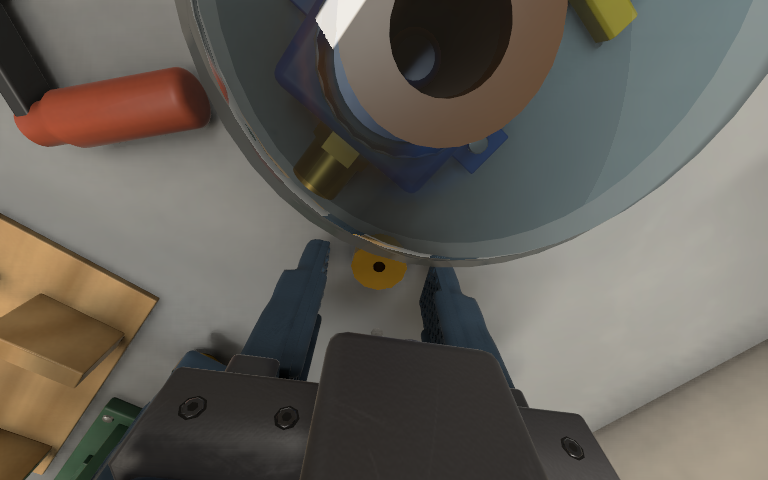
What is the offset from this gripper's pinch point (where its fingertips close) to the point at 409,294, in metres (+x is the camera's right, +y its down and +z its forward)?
(0.020, 0.017, 0.034)

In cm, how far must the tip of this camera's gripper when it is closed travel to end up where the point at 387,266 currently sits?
0.9

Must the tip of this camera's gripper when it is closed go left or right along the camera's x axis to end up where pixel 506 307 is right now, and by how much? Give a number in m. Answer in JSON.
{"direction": "right", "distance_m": 0.082}

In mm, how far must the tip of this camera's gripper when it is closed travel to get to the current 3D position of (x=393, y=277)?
13

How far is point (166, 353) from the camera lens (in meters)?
0.212

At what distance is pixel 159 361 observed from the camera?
215 millimetres

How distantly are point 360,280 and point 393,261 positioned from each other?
0.070 ft

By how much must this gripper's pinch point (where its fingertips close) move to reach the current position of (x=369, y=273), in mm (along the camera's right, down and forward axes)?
(-4, 1, 8)

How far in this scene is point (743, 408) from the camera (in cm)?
20.5

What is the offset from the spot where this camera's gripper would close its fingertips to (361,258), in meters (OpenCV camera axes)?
(-0.008, -0.007, 0.004)

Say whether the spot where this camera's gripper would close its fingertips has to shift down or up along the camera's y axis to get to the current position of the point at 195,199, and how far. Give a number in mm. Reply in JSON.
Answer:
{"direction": "up", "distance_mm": 38}

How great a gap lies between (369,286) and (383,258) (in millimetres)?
19

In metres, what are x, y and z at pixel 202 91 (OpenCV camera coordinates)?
(-0.079, -0.065, 0.134)

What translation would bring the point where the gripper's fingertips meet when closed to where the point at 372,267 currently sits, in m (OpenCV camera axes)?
(-0.003, -0.002, 0.006)

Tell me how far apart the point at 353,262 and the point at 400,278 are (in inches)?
1.07

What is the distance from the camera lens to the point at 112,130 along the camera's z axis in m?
0.126

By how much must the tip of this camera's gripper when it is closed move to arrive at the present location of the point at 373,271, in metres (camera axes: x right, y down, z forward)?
(-0.002, 0.000, 0.007)

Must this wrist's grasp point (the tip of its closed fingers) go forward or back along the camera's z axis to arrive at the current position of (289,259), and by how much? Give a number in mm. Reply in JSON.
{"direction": "forward", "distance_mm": 22}

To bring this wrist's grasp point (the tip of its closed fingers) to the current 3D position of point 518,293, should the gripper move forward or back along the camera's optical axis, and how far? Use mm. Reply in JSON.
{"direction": "forward", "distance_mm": 35}

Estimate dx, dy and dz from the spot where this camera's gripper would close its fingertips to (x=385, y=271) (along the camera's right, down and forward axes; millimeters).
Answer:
(4, 0, 7)
